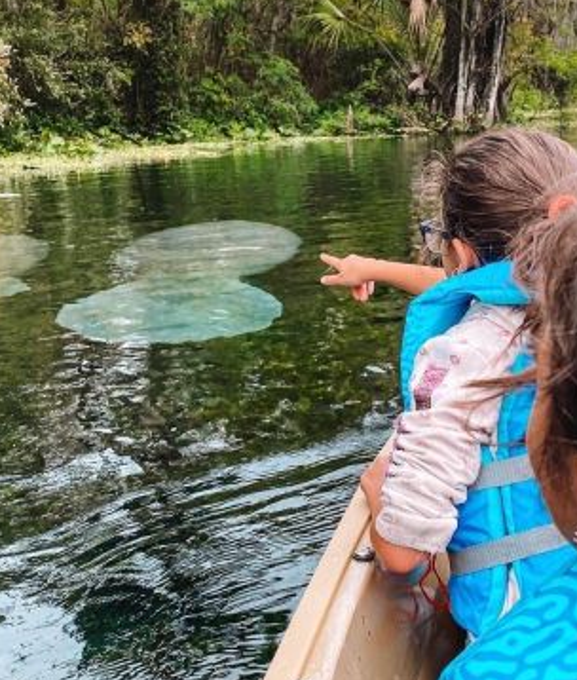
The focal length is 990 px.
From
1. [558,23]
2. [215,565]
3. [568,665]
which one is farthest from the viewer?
[558,23]

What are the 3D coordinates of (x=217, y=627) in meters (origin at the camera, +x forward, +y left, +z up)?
(2.49, 0.18, -0.72)

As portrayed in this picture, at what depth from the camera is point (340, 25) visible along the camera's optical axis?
60.3 ft

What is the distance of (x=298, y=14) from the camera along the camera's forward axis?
1979cm

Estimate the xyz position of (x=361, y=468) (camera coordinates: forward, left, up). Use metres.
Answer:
(3.40, -0.25, -0.44)

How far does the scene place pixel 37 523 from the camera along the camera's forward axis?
3.09 meters

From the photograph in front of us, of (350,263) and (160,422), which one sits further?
(160,422)

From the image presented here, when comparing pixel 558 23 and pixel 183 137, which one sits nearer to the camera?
pixel 558 23

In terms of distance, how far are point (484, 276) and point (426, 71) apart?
16489 millimetres

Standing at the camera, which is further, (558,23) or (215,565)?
(558,23)

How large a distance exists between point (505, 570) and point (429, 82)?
55.1 ft

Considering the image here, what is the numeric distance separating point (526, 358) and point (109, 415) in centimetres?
278

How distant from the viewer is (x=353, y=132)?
1893 cm

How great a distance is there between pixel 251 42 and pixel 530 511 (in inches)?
759

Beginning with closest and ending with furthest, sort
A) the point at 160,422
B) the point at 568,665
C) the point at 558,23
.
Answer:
the point at 568,665, the point at 160,422, the point at 558,23

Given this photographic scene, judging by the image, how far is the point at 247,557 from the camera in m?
2.82

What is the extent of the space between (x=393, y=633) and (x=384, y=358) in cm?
306

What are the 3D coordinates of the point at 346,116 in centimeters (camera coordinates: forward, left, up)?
(1953, -114, 438)

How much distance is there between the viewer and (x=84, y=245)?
24.9ft

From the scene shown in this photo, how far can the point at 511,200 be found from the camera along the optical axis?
1.60 m

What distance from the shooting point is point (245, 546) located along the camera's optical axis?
9.46 feet

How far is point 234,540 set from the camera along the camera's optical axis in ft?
9.58

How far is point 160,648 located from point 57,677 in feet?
0.81
